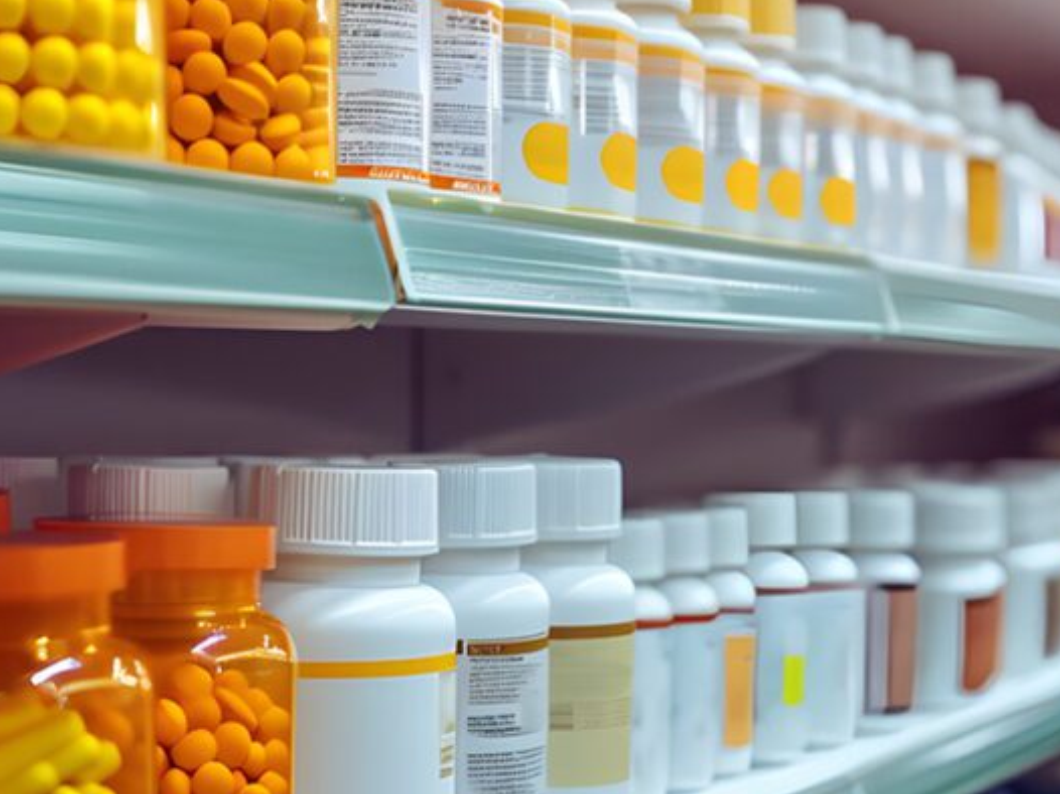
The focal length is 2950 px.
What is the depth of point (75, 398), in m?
0.969
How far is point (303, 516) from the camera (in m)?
0.780
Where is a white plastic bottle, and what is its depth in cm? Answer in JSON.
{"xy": [365, 692], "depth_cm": 77.6}
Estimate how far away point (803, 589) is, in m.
1.074
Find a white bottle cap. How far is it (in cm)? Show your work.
Pixel: (355, 510)
Opposite edges: (275, 508), (436, 514)
Span in pixels = sqrt((436 - 275)^2 + (514 - 508)^2) = 161 px
Physical span: about 4.3 cm
Distance from the camera = focal length * physical span / span in pixels = 2950 * 4.3 / 161 = 78.8 cm
